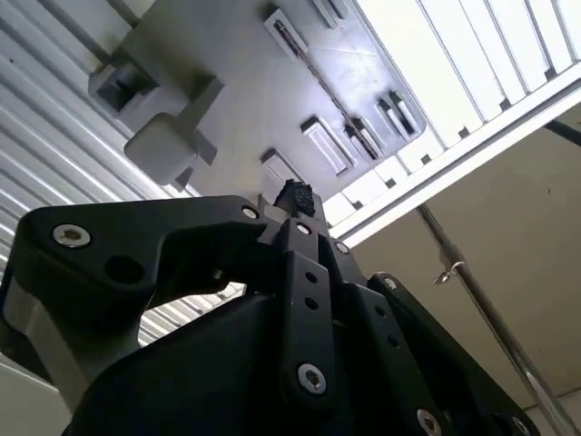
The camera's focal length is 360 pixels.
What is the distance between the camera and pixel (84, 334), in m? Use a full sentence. Looking through the camera, pixel (84, 334) is about 0.065 m away.
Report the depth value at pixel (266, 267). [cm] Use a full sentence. Looking through the camera, pixel (266, 267) is about 10.8 cm away.
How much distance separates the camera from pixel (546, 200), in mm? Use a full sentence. From the lens, pixel (546, 200) is about 1313 mm away.
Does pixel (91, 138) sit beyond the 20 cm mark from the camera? Yes
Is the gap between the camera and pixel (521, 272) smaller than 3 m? Yes
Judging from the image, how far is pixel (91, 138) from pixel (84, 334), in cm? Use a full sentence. Taking depth into account, pixel (91, 138) and pixel (84, 334) are 31.1 cm apart.
